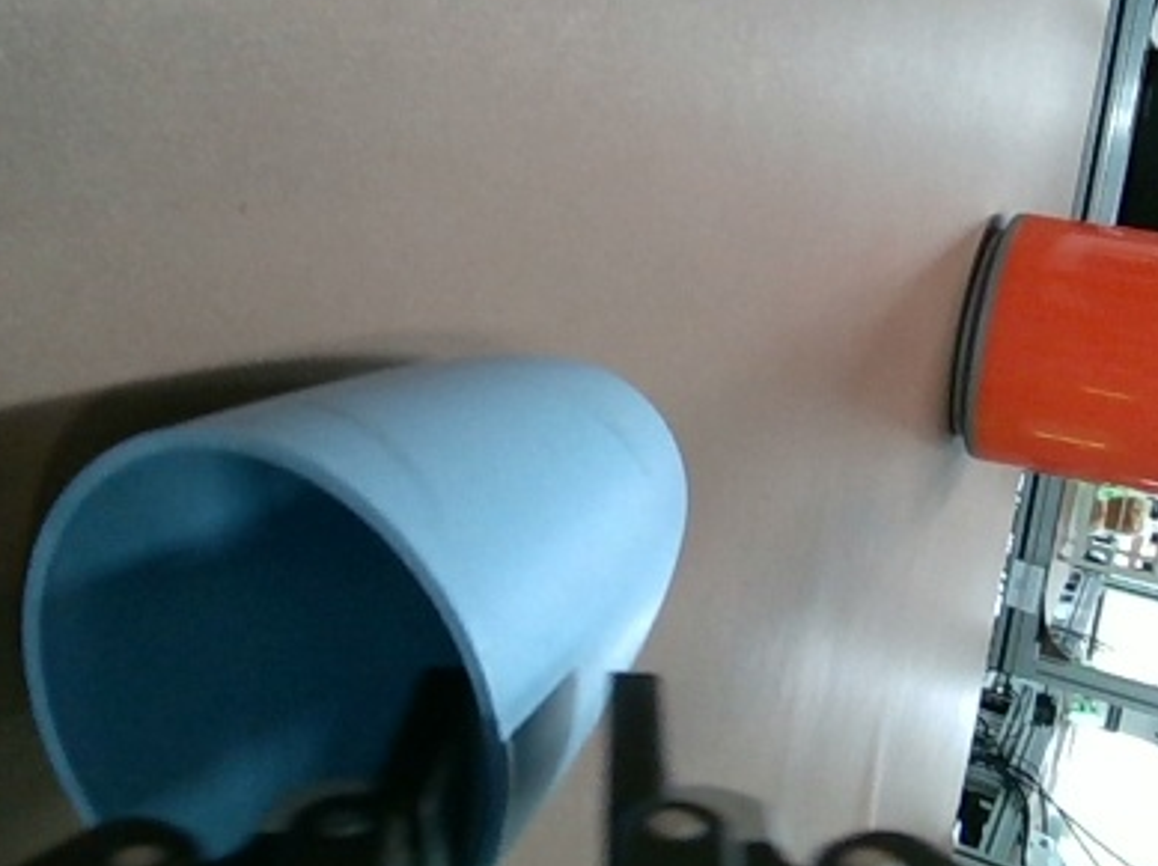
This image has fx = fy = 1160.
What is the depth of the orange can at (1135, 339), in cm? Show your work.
True size ≈ 15.4 cm
Opposite edges: (1107, 479), (1157, 237)
Size in pixels = sqrt((1157 - 1107)^2 + (479 - 237)^2) = 247 px
Depth = focal length * true size / size in pixels = 1160 * 15.4 / 247 = 72.3 cm
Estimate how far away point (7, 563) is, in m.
0.16
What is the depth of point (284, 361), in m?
0.20
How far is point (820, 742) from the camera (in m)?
0.63
